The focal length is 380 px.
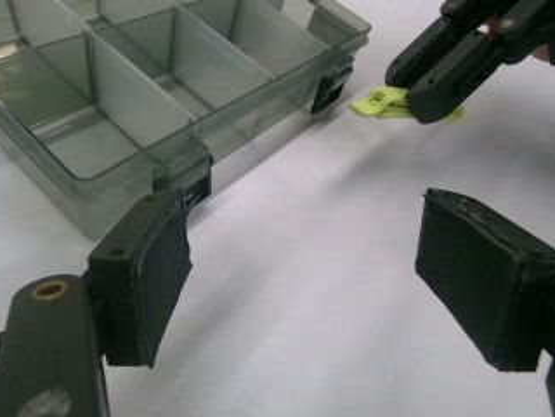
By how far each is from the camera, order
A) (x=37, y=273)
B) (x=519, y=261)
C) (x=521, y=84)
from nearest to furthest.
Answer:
(x=519, y=261)
(x=37, y=273)
(x=521, y=84)

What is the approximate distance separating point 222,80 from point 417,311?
143 mm

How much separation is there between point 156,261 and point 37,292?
0.022 metres

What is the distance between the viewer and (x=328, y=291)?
0.535 ft

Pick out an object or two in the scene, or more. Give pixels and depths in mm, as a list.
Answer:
- clip (387, 103): 171 mm

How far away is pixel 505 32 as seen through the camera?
0.506 feet

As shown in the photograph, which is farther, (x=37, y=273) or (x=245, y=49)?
(x=245, y=49)

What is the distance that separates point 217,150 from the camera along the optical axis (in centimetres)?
16.8

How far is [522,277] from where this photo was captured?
63mm

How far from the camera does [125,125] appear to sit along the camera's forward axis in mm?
172

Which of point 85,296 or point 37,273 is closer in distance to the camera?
point 85,296

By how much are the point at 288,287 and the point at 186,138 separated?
7.3 cm

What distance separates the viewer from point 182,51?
19.3 centimetres

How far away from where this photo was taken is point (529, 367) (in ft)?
0.230

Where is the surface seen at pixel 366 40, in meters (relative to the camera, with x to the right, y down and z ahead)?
(0.053, -0.100, 0.226)

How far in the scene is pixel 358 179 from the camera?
207 millimetres

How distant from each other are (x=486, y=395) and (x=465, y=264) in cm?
11.7

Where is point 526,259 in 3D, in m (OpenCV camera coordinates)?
(0.041, 0.008, 0.063)
